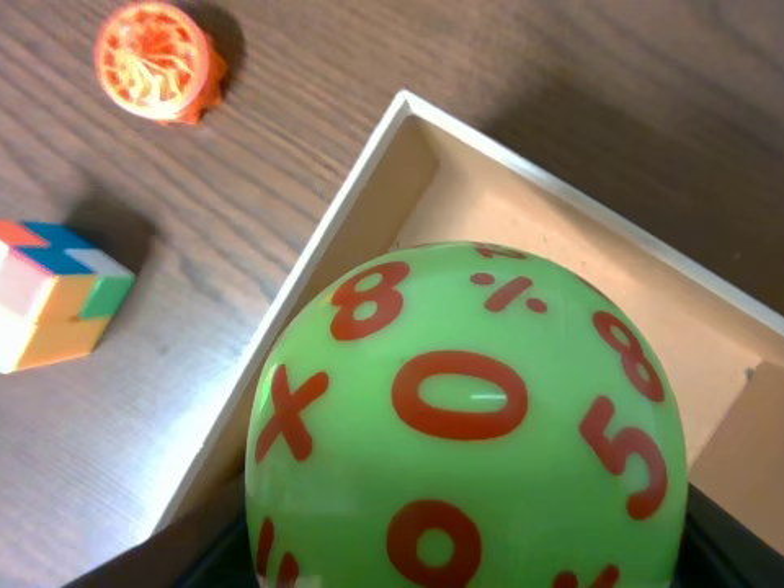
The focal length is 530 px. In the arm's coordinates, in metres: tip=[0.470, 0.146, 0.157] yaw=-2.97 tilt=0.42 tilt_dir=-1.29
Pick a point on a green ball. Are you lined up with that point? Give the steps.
Green ball: at (466, 451)
Going straight down, the gripper lands at: (482, 357)
Offset right in the picture ≈ 0.003 m
Offset up in the picture ≈ 0.017 m, after correcting for the viewing angle (in raw pixels, the point is below the landing spot)
Picture right, in the arm's axes = (cos(yaw), sin(yaw)) = (cos(-2.97), sin(-2.97)) = (-0.985, -0.171)
Picture up, in the arm's axes = (-sin(yaw), cos(yaw)) = (0.171, -0.985)
Move = offset right · picture right + offset up · picture up = 0.003 · (-0.985, -0.171) + 0.017 · (0.171, -0.985) = (0.000, -0.017) m
Target = tip + move = (0.470, 0.146) + (0.000, -0.017) = (0.470, 0.129) m
Distance to move = √(0.000² + (-0.017)²) = 0.017 m
Lined up (within 0.02 m)? 0.017 < 0.02, so yes
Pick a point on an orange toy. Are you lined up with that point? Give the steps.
Orange toy: at (159, 62)
Going straight down, the gripper lands at: (482, 357)
Offset right in the picture ≈ -0.149 m
Offset up in the picture ≈ 0.136 m
Picture right, in the arm's axes = (cos(yaw), sin(yaw)) = (cos(-2.97), sin(-2.97)) = (-0.985, -0.171)
Picture up, in the arm's axes = (-sin(yaw), cos(yaw)) = (0.171, -0.985)
Move = offset right · picture right + offset up · picture up = -0.149 · (-0.985, -0.171) + 0.136 · (0.171, -0.985) = (0.170, -0.108) m
Target = tip + move = (0.470, 0.146) + (0.170, -0.108) = (0.640, 0.038) m
Distance to move = √(0.170² + (-0.108)²) = 0.201 m
Lined up (within 0.02 m)? 0.201 ≥ 0.02, so no
